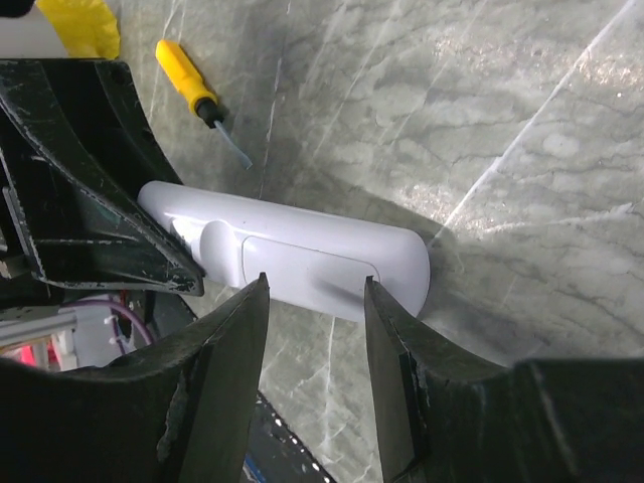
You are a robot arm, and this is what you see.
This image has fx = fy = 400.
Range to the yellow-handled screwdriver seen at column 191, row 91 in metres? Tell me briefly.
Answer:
The yellow-handled screwdriver seen at column 191, row 91 sits about 0.263 meters away.
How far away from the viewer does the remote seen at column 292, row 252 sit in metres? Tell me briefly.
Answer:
0.159 meters or so.
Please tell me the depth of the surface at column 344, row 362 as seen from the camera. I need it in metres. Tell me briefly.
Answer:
0.208 meters, roughly.
